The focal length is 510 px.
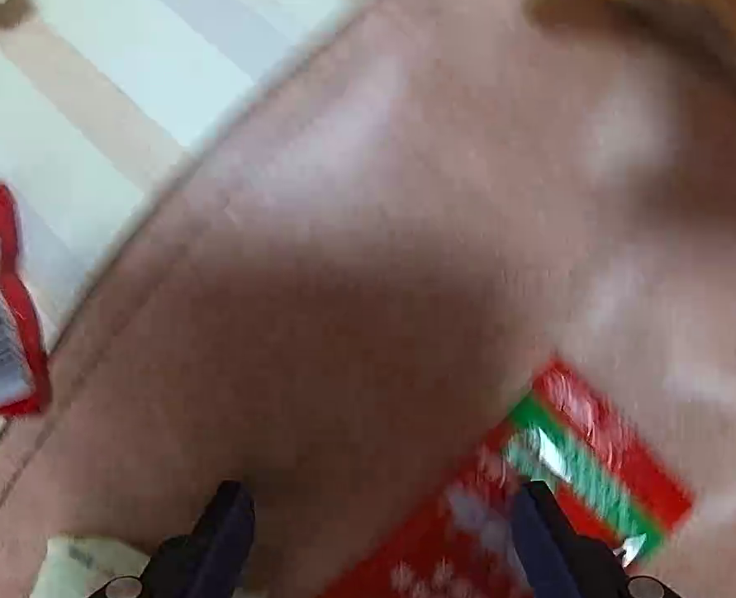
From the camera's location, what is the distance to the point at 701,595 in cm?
10.1

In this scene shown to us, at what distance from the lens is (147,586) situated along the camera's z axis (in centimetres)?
6.2

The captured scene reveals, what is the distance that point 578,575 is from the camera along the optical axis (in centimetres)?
6.8

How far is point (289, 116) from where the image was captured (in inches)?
4.04

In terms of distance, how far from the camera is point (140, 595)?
0.058 meters
